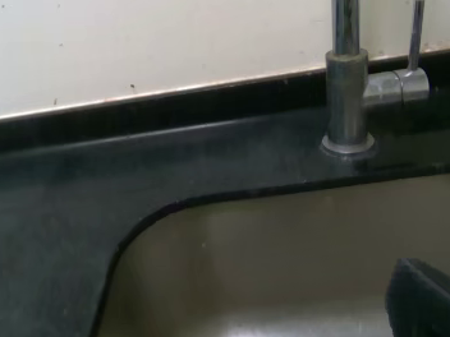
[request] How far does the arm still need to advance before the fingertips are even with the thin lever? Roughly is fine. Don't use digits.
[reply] Thirty-one centimetres
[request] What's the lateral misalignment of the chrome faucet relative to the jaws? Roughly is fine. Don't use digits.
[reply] Sixteen centimetres right
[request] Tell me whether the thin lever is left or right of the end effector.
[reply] Right
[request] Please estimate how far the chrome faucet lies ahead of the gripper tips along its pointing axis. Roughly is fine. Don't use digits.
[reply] Twenty-nine centimetres
